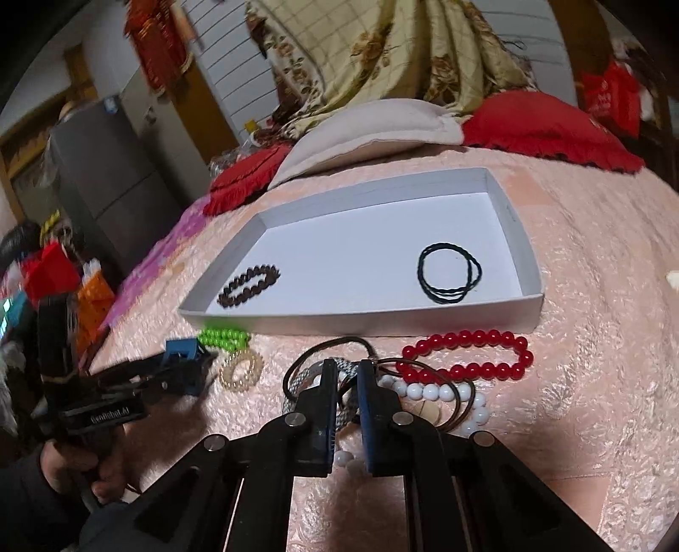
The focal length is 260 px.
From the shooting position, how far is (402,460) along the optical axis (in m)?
0.063

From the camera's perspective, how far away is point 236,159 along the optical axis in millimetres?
1029

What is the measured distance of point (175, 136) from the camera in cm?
124.3

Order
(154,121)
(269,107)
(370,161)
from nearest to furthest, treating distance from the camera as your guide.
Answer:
(370,161)
(269,107)
(154,121)

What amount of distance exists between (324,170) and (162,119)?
165.3 cm

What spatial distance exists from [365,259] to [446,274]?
0.080 meters

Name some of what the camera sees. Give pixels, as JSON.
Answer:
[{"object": "silver-grey woven band", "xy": [304, 376]}, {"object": "thin black hair tie", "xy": [450, 274]}, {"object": "white bead bracelet", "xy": [429, 391]}, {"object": "red bead bracelet", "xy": [469, 357]}]

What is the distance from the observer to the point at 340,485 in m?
0.115

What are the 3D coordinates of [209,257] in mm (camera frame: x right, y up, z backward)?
(-231, 77, -410)

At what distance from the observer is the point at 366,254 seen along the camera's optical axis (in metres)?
0.249

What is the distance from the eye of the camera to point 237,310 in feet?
0.870

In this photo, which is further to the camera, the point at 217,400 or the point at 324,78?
the point at 324,78

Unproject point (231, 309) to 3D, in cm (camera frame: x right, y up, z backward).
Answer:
(-12.1, -0.9, -27.1)

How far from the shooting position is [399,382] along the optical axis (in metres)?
0.143

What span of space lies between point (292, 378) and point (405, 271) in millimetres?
124

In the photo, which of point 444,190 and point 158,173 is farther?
point 158,173

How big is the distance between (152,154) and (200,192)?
55.9 centimetres

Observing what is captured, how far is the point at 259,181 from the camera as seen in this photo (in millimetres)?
557
